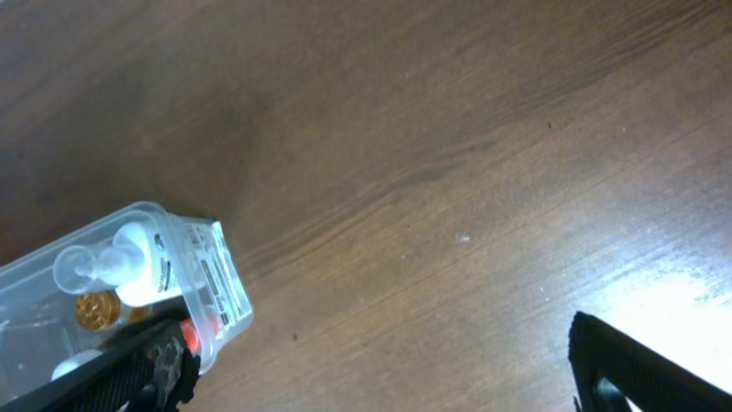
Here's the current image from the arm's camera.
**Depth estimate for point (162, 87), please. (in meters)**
Close to 0.381 m.

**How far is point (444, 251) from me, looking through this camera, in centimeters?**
33.4 cm or so.

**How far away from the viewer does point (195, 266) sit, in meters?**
I'd say 0.286 m.

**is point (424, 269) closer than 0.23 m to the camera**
no

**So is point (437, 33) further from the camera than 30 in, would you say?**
no

